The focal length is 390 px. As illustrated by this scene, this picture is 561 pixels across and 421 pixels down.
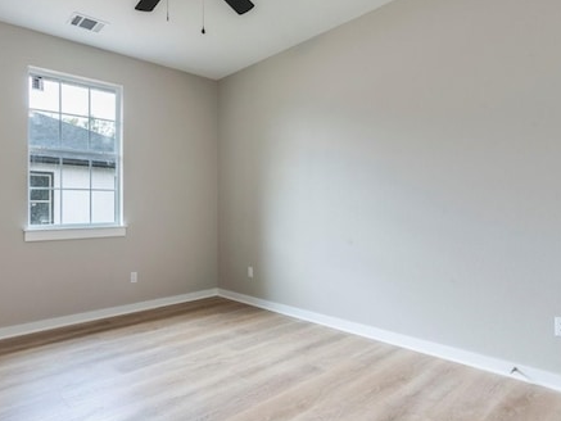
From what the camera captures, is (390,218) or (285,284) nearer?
(390,218)

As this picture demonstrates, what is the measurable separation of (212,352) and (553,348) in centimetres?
231

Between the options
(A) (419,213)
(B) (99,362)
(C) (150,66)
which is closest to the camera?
(B) (99,362)

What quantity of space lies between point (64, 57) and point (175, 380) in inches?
121

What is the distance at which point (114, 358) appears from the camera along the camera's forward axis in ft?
9.16

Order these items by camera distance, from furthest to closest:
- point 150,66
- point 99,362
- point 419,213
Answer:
point 150,66
point 419,213
point 99,362

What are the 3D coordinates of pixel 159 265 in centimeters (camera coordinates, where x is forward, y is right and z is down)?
(430, -139, 62)

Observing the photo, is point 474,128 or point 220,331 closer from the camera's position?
point 474,128

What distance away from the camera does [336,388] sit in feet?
8.31

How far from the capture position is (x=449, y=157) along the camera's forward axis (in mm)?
3080

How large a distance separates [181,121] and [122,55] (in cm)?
95

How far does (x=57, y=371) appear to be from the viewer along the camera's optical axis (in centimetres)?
254

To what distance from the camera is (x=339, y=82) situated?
146 inches

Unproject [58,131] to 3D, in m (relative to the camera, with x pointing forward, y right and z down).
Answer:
(3.50, -2.14, -0.76)

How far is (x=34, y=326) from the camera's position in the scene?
3.29m

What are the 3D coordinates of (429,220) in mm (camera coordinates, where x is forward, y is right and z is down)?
(3183, 1149, 74)

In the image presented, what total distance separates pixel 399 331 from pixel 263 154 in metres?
2.26

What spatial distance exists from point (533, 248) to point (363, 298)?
134 centimetres

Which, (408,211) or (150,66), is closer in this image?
(408,211)

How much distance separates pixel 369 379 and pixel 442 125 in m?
1.95

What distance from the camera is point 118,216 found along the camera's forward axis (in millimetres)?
3964

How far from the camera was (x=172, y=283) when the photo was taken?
4.43m

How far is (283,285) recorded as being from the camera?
4.20 m
